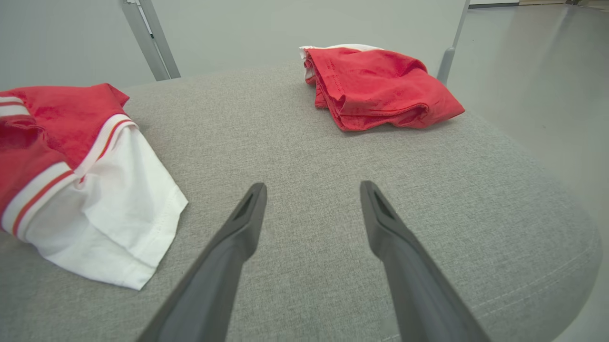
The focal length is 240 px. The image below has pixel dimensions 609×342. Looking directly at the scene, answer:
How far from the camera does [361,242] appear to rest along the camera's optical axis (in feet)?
0.570

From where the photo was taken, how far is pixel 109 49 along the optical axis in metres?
0.623

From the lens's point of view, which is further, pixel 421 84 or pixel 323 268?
pixel 421 84

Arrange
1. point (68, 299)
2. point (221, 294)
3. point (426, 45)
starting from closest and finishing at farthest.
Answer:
point (221, 294), point (68, 299), point (426, 45)

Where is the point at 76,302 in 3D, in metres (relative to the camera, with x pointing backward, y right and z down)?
(-0.149, -0.153, 0.090)

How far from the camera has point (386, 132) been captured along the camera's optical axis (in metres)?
0.257

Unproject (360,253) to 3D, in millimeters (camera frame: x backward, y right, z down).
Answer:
(-169, 42, 60)

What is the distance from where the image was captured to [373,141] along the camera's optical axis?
0.809 ft

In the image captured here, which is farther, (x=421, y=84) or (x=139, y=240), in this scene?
(x=421, y=84)

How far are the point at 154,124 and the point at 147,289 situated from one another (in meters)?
0.202

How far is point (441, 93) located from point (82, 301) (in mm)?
362

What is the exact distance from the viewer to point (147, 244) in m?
0.170

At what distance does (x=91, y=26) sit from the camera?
581 millimetres

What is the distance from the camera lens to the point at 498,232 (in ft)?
0.585

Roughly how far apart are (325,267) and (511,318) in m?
0.128

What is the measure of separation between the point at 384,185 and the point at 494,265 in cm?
9.6

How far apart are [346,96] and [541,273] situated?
20.8cm

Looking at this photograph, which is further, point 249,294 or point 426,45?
point 426,45

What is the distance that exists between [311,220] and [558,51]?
2.343 metres

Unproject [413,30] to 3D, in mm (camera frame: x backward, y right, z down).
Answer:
(-791, 381, -483)

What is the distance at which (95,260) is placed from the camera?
163mm

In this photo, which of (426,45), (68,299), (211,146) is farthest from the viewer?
(426,45)

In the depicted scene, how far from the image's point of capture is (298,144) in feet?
0.803
